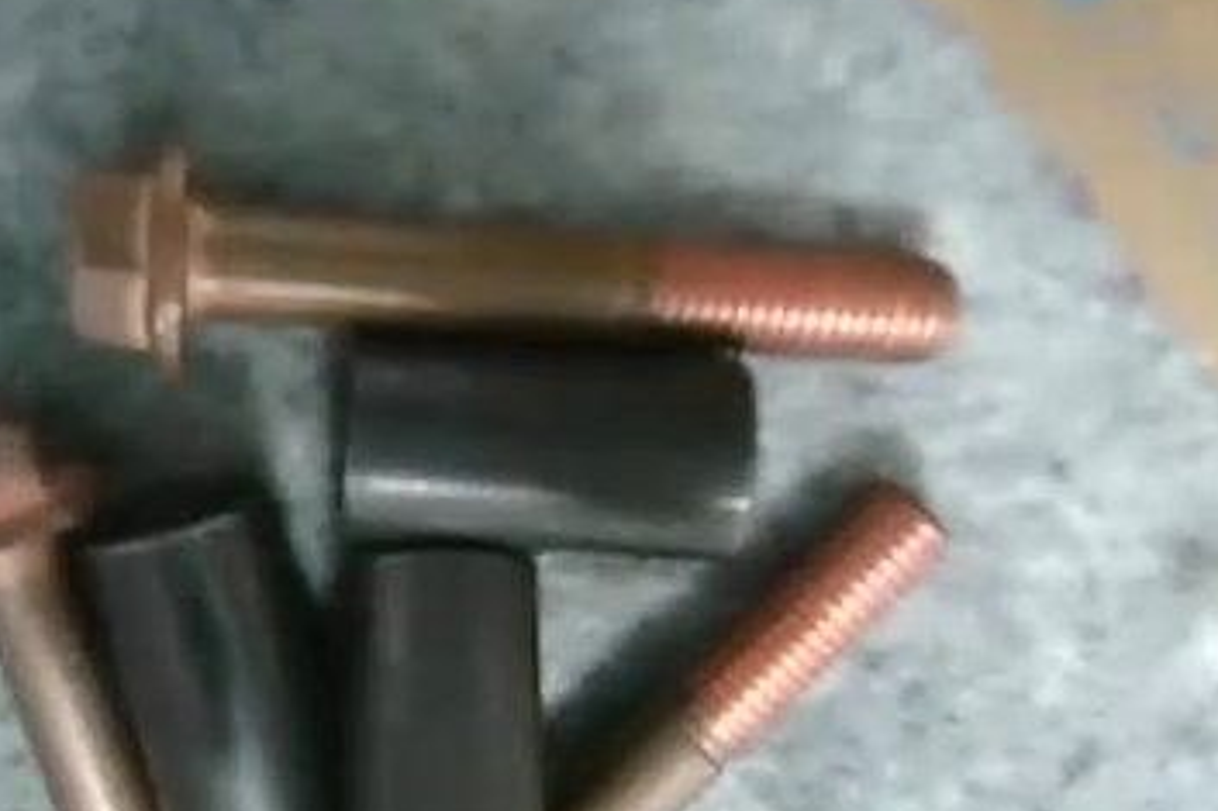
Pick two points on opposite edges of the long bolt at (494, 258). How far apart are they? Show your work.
True size ≈ 7.2 cm
Edges: (74, 258), (933, 258)
Size in pixels = 933 − 74 = 859 px
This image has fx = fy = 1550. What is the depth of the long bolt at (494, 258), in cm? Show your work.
Depth = focal length × true size / size in pixels = 1550 × 7.2 / 859 = 13.0 cm
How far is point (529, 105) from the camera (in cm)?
13.4
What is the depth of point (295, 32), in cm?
13.2
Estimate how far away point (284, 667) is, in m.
0.134
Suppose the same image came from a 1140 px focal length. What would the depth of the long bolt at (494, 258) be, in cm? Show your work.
Depth = focal length × true size / size in pixels = 1140 × 7.2 / 859 = 9.6 cm
